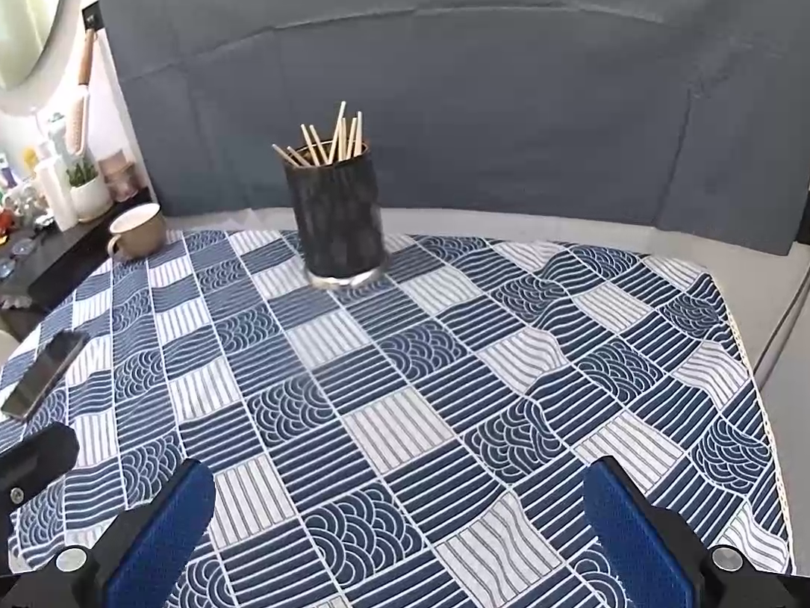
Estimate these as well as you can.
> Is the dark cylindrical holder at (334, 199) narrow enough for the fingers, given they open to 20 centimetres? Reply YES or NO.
YES
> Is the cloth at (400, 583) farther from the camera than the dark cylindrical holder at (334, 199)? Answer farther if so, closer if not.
Closer
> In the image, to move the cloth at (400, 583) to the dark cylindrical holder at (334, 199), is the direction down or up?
Up
